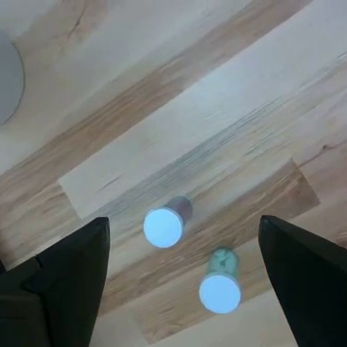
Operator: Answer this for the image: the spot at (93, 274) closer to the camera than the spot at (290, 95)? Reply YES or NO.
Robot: YES
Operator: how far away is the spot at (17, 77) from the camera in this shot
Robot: 0.275 m
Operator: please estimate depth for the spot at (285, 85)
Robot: 0.241 m
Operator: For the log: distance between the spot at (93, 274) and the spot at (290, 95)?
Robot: 0.209 m
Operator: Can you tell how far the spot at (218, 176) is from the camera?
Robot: 0.258 m
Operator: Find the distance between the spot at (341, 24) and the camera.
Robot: 0.230 m
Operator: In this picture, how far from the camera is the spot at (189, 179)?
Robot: 0.263 m
